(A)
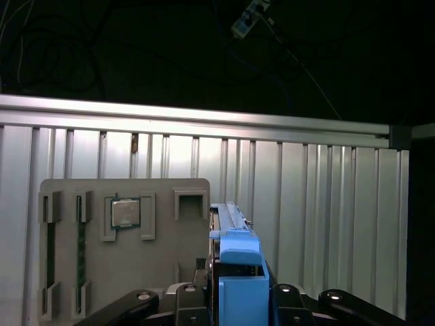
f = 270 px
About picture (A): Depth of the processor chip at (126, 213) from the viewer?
33.1 cm

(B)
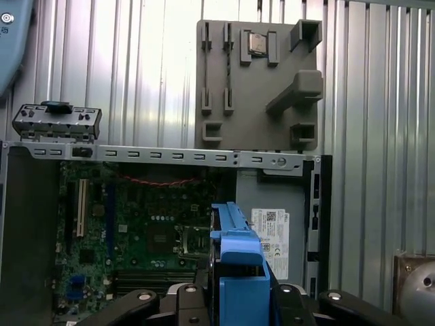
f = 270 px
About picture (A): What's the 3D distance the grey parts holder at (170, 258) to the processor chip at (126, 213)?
8.2 cm

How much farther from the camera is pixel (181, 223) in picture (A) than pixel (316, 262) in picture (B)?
6.1 cm

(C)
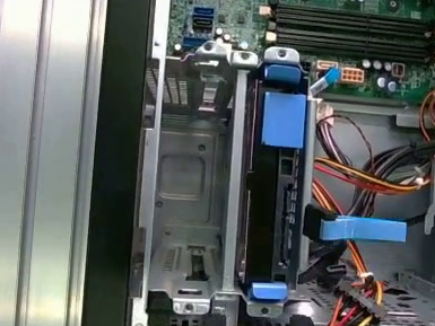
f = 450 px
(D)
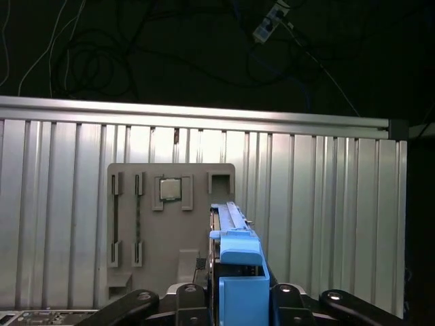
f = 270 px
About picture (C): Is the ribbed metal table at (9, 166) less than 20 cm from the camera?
no

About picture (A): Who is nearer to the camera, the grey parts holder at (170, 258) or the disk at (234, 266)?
the disk

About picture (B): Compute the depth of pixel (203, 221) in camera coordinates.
42.5 cm

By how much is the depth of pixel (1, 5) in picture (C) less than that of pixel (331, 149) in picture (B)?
10.5 cm

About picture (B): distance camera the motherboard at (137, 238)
41.5 cm

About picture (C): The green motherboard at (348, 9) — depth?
36.4 cm

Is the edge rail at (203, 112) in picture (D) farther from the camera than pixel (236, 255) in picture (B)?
yes

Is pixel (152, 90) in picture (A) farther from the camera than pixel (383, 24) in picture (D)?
no

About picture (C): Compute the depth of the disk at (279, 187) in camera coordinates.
21.9 cm

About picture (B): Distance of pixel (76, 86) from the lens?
43.5 cm

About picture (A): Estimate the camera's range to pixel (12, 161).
32.5 cm

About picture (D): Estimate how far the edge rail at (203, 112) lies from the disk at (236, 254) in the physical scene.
37.0 cm

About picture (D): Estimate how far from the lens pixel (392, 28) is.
139.8 cm

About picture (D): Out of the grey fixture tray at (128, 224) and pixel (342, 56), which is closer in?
the grey fixture tray at (128, 224)

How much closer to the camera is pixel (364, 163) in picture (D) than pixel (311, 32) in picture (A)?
82.9 cm

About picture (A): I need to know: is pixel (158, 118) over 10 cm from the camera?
yes

